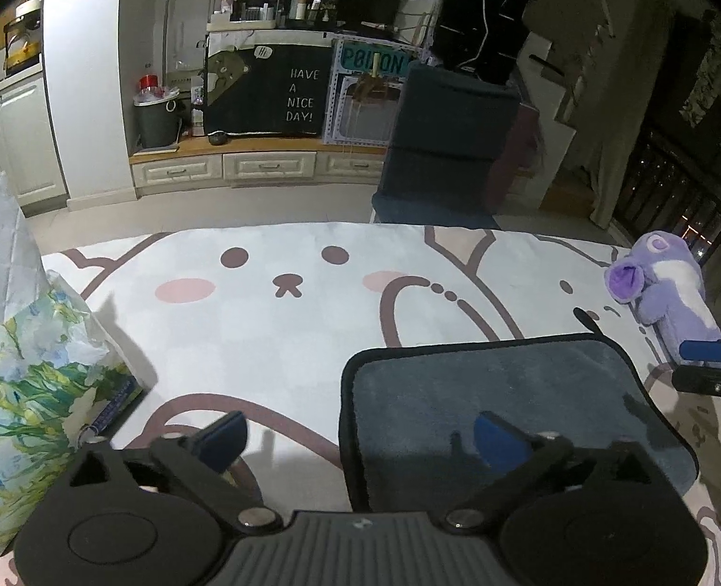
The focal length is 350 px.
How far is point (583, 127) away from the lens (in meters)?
2.223

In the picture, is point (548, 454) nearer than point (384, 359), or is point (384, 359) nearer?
point (548, 454)

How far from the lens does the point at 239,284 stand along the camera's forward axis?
10.93 inches

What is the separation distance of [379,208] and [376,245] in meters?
0.730

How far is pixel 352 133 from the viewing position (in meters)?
1.751

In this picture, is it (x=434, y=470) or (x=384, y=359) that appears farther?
(x=384, y=359)

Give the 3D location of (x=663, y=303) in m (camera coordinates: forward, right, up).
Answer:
(0.336, 0.394, 0.000)

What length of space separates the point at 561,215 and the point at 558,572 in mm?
2885

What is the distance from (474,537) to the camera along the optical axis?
0.049 m

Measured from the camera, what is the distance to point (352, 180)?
6.369 ft

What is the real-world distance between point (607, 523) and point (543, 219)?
8.514 ft

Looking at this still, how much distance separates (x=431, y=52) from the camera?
142.7 centimetres

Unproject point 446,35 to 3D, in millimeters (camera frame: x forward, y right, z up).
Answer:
(1356, 409, 1275)

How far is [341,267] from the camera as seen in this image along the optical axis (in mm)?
310

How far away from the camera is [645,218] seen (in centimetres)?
212.9

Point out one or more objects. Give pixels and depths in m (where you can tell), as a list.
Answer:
- dark chair [452,143]: 0.969 m
- rabbit-print tablecloth [286,290]: 0.281 m
- towel [494,394]: 0.234 m
- floral tissue pack [36,388]

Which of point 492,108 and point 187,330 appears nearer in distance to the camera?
point 187,330

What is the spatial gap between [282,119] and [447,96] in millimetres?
1100
